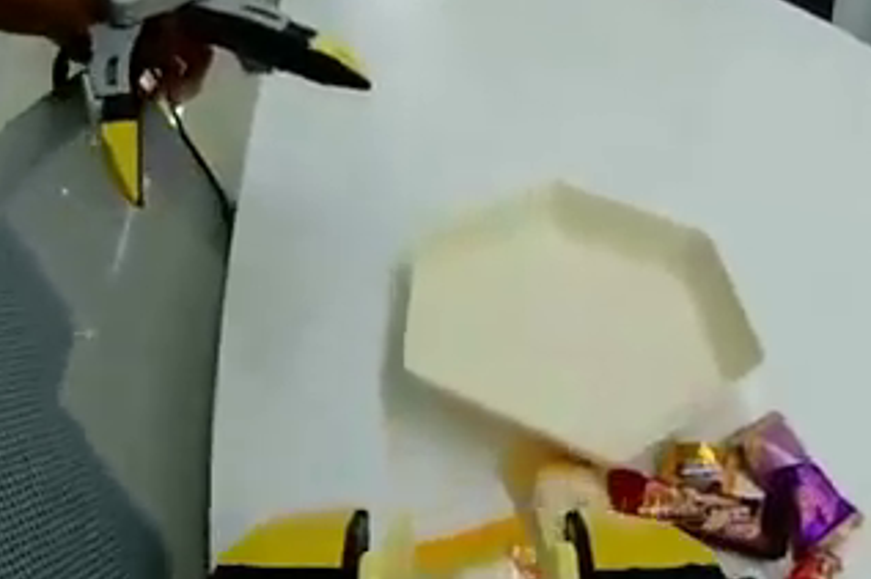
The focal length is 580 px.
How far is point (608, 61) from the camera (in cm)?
73.0
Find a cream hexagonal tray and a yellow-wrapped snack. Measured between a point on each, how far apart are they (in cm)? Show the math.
Cream hexagonal tray: at (575, 314), depth ≈ 35.7 cm
Yellow-wrapped snack: at (476, 574), depth ≈ 21.2 cm
Gap across the image ≈ 11.4 cm
Depth gap = 35.7 - 21.2 = 14.5 cm
Straight-line distance = sqrt(gap across the image^2 + depth gap^2) = sqrt(11.4^2 + 14.5^2) = 18.4 cm
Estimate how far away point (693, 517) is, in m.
0.240
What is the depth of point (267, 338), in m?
0.341
